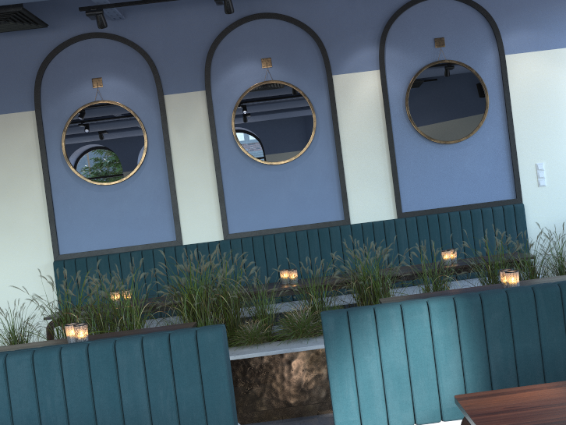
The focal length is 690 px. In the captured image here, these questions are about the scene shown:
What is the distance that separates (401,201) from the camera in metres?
7.02

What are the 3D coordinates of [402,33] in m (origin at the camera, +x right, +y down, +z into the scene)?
(1.22, -1.83, 7.00)

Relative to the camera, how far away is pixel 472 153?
22.9 feet

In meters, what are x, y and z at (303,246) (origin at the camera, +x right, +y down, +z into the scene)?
(0.21, 0.35, 6.98)

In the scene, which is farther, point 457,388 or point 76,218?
point 76,218

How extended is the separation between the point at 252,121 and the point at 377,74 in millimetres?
1358

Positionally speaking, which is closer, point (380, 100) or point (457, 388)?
point (457, 388)

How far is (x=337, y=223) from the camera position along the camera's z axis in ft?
23.0

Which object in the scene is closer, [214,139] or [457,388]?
[457,388]

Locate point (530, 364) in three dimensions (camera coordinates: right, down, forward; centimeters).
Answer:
(101, 62, 277)

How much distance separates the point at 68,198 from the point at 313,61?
9.33ft

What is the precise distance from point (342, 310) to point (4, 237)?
5301mm

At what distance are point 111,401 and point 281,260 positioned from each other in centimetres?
422

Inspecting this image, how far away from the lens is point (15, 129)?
23.4 feet

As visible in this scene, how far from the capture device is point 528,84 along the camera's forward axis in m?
6.96

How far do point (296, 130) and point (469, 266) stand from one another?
238cm

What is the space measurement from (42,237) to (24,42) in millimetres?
1970

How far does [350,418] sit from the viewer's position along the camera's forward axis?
9.17ft

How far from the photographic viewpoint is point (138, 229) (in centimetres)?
712

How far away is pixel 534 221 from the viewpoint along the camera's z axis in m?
6.97

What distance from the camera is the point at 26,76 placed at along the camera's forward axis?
714cm
